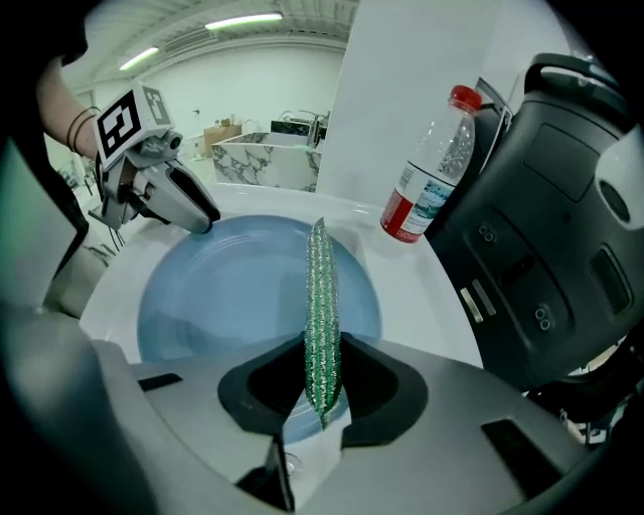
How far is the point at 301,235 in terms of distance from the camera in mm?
216

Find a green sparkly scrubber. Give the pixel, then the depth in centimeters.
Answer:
[319, 301], 9.9 centimeters

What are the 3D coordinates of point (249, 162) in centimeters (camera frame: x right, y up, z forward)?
(-29.6, 38.0, 50.6)

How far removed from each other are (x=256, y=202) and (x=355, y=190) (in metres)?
0.203

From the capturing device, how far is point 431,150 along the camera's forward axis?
0.385ft

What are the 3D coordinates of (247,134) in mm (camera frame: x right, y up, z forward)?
(-409, 661, 624)

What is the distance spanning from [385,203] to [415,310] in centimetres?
25.3

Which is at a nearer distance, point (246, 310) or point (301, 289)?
point (246, 310)

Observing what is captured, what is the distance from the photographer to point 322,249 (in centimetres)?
11.6

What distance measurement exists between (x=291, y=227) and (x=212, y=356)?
183 millimetres

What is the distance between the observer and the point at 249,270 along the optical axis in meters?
0.181

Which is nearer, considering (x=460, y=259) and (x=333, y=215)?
(x=333, y=215)

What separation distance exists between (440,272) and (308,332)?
0.658ft

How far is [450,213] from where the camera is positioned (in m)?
0.376

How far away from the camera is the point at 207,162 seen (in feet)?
6.231

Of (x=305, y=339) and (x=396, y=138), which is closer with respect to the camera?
(x=305, y=339)

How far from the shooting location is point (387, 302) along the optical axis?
0.551 ft

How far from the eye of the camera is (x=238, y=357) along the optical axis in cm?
12.2

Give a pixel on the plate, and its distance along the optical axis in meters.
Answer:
[242,293], 0.161 meters
